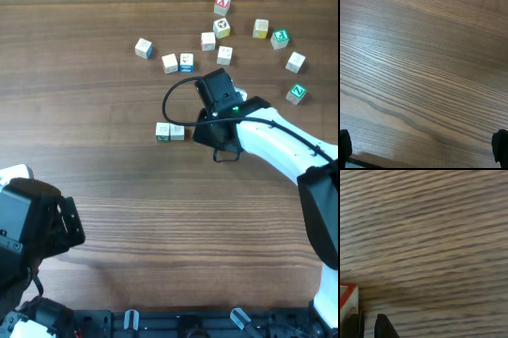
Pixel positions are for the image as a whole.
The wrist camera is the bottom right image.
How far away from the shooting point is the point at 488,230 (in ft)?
0.33

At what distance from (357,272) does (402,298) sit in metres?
0.02

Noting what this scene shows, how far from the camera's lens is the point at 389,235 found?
10.2 cm

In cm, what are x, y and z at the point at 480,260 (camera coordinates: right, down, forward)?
(2.1, 0.2, 10.5)

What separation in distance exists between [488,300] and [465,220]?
3.3 centimetres

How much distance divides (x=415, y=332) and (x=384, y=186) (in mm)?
64

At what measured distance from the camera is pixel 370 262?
10.5 centimetres

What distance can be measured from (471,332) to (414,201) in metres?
0.06

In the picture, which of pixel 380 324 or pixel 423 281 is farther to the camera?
pixel 423 281

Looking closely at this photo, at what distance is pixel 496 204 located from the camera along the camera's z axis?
0.327 ft

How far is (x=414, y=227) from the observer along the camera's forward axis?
0.10 metres

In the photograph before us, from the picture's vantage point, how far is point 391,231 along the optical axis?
102 mm

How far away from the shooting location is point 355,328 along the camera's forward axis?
0.08m

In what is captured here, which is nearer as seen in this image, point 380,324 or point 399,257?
point 380,324

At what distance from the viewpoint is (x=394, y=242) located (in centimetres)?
10.3

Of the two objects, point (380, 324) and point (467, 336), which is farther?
point (467, 336)

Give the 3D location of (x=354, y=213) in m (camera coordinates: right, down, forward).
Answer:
(-0.029, -0.017, 0.100)
